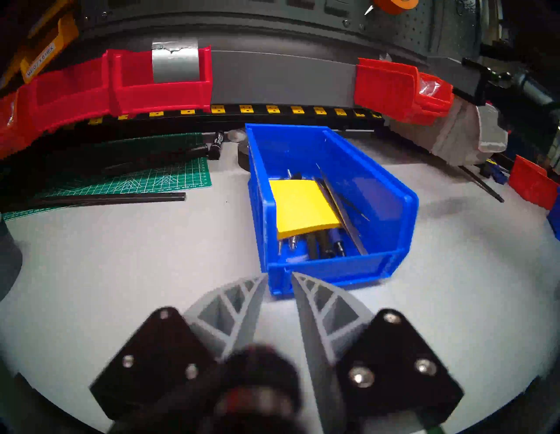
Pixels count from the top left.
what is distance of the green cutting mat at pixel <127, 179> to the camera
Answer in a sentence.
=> The green cutting mat at pixel <127, 179> lies at roughly 27.0 centimeters from the camera.
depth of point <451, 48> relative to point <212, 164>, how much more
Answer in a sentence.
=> From the viewpoint, point <451, 48> is farther than point <212, 164> by approximately 10.2 centimeters.
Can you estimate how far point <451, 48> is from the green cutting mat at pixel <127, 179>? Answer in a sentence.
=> The vector from the green cutting mat at pixel <127, 179> to point <451, 48> has a length of 79.9 centimeters.
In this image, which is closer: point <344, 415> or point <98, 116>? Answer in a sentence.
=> In this photo, of point <344, 415> and point <98, 116>, the one closer to the camera is point <344, 415>.
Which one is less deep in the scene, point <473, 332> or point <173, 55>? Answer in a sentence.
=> Comparing how far point <473, 332> and point <173, 55> are from the camera, the nearer is point <473, 332>.
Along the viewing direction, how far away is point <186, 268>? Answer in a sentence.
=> Point <186, 268> is at a depth of 16.6 centimeters.
